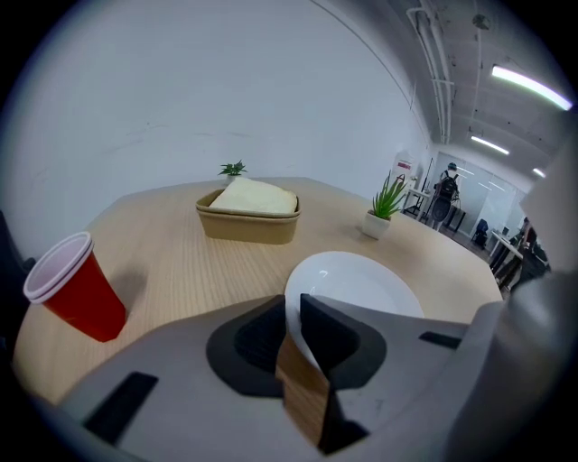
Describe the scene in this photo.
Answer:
A gripper is over a light wooden table that holds a cup, a plate, a tan container with something pale in it, and two small potted plants. A plain white wall stands behind the table. On the right, the room opens up, with people in the background and bright strip lights on the ceiling.
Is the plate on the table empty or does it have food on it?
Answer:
The plate is empty.
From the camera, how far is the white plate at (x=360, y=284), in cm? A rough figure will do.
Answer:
Estimated at 15 cm.
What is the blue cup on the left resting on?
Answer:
The cup is red, and it's on the table.
